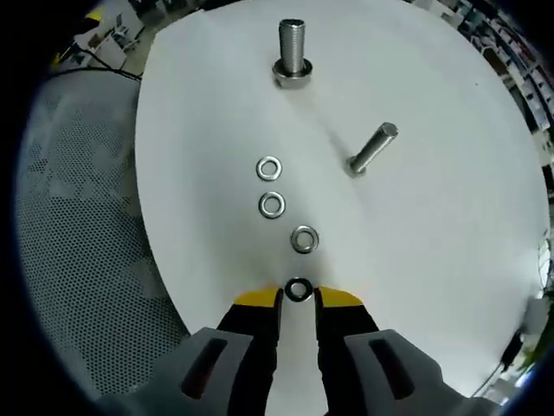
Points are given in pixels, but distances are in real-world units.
Operator: Please give distance of the spot at pixel (267,238) from the spot at pixel (167,198). No need to be exact. Say it as you would aloud.
Robot: ninety-four millimetres
Operator: How far apart, point to point, are the spot at pixel (335,254) and the spot at pixel (381,62)? No need to be exact. Say it as you would aloud.
Robot: two hundred twenty-nine millimetres
Operator: From this vantage point, how far off is the spot at pixel (244,219)? No need to be exact. Say it as you would aloud.
Robot: one hundred thirty millimetres
